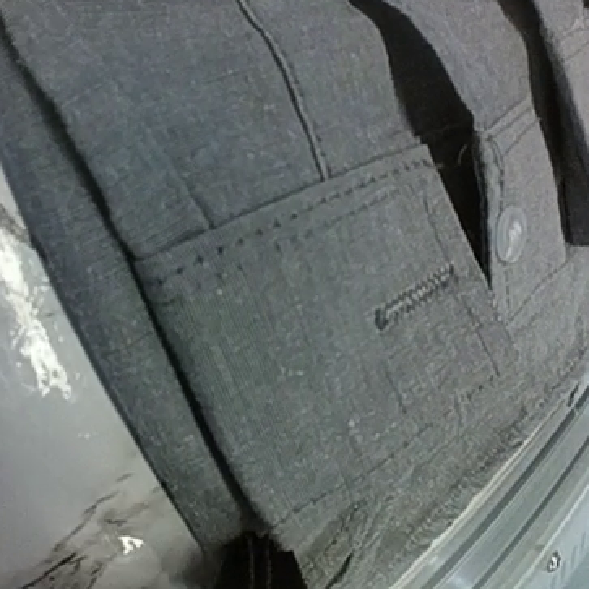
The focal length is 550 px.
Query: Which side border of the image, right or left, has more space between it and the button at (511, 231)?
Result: left
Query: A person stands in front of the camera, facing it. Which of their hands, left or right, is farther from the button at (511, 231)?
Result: right
